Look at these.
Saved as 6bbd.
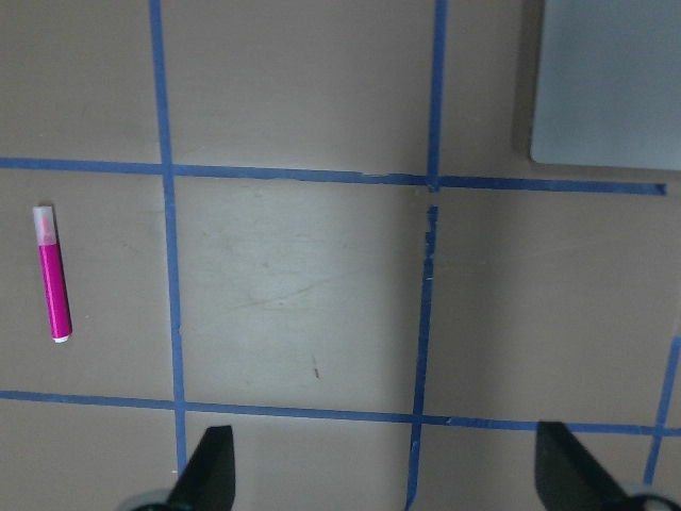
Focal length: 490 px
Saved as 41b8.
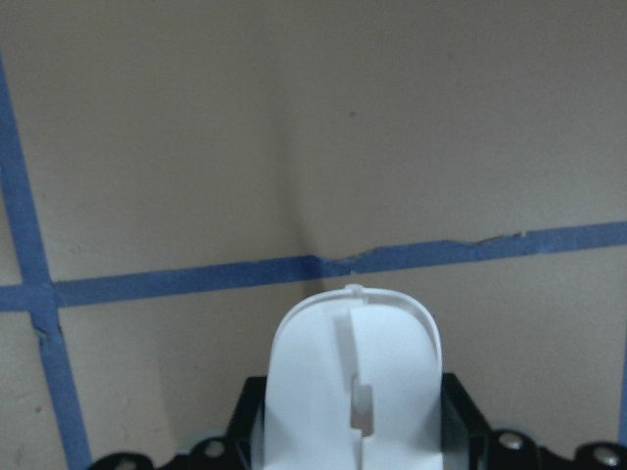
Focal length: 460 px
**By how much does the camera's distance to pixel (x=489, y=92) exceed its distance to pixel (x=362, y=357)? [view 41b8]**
36 mm.

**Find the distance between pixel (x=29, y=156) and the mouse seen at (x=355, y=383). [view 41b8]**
134 mm.

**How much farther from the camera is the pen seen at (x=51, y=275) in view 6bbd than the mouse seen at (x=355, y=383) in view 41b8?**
314 mm.

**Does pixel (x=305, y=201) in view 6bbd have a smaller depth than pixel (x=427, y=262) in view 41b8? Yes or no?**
No.

